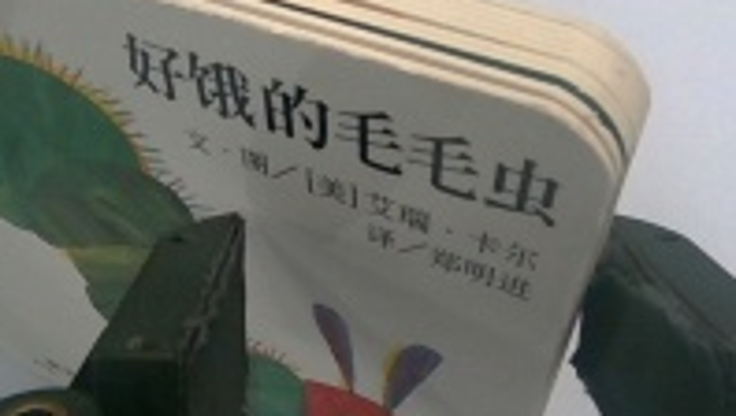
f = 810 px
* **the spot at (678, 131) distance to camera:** 25.1 cm
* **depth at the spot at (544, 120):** 6.9 cm
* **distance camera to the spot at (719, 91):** 26.4 cm
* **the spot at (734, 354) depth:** 7.1 cm
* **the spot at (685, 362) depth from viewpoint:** 7.6 cm
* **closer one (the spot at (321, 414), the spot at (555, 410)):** the spot at (321, 414)
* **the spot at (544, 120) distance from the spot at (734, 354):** 2.6 cm
